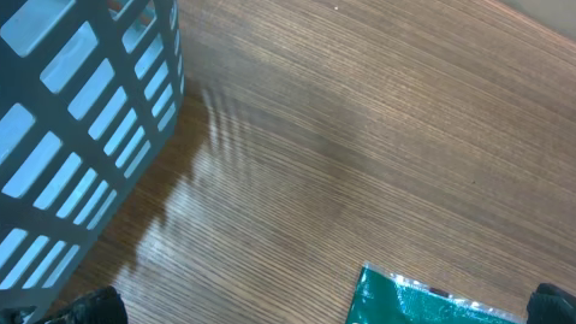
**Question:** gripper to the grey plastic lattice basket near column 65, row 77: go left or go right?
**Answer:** left

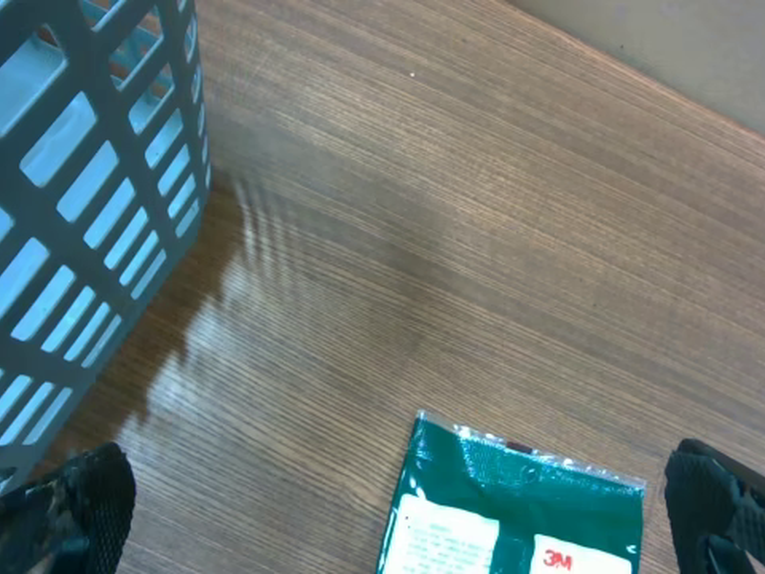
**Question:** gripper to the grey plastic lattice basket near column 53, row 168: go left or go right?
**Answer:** left

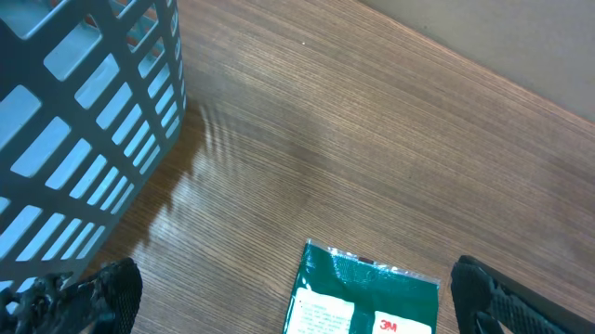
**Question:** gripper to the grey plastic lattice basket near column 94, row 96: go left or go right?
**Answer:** left

